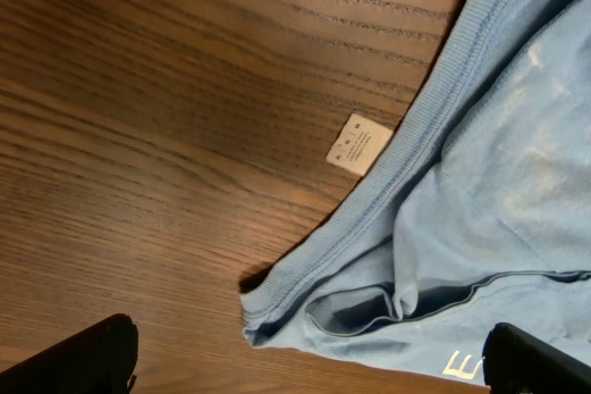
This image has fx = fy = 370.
In the hand cam, gripper up or down to aim squarely at the small white sewn-in label at (361,142)?
1) up 2) down
1
How much do the fingers need to go left or right to get in line with the fabric at (501,225)?
1) left: 10 cm 2) right: 10 cm
2
Could you tell me how far to the left or right the small white sewn-in label at (361,142) is from the fingers?
1) right: 2 cm 2) left: 2 cm
1
